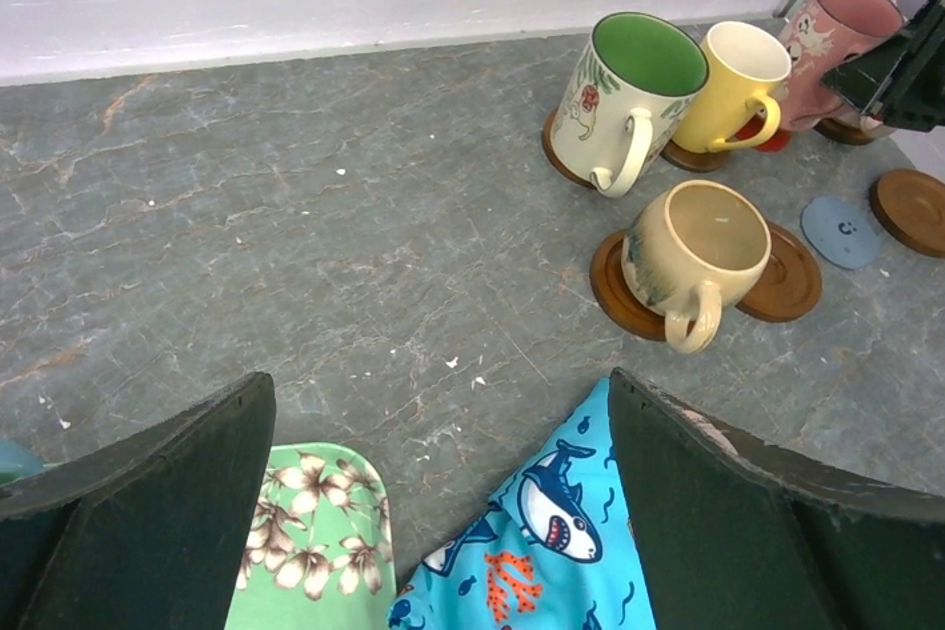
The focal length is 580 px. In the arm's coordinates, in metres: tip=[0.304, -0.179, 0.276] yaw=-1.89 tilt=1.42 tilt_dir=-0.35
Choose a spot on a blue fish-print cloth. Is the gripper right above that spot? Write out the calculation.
Blue fish-print cloth: pixel (537, 569)
Where the gripper would land: (382, 540)
Error right in the image ≈ 0.096 m
Error up in the image ≈ -0.017 m
Image right, in the arm's axes = (cos(yaw), sin(yaw)) = (cos(-1.89), sin(-1.89)) = (-0.314, -0.949)
Image up, in the arm's axes = (-sin(yaw), cos(yaw)) = (0.949, -0.314)
Move = error right × image right + error up × image up = 0.096 × (-0.314, -0.949) + (-0.017) × (0.949, -0.314) = (-0.046, -0.086) m
Target = tip + move = (0.304, -0.179) + (-0.046, -0.086) = (0.258, -0.265) m
Length of the move = √((-0.046)² + (-0.086)²) = 0.098 m
Lined up (within 0.02 m)? 0.098 ≥ 0.02, so no
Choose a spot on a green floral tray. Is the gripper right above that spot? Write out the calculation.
Green floral tray: pixel (317, 564)
Where the gripper would land: (382, 540)
Error right in the image ≈ -0.039 m
Error up in the image ≈ -0.013 m
Image right, in the arm's axes = (cos(yaw), sin(yaw)) = (cos(-1.89), sin(-1.89)) = (-0.314, -0.949)
Image up, in the arm's axes = (-sin(yaw), cos(yaw)) = (0.949, -0.314)
Move = error right × image right + error up × image up = -0.039 × (-0.314, -0.949) + (-0.013) × (0.949, -0.314) = (0.000, 0.041) m
Target = tip + move = (0.304, -0.179) + (0.000, 0.041) = (0.304, -0.138) m
Length of the move = √(0.000² + 0.041²) = 0.041 m
Lined up (within 0.02 m)? 0.041 ≥ 0.02, so no
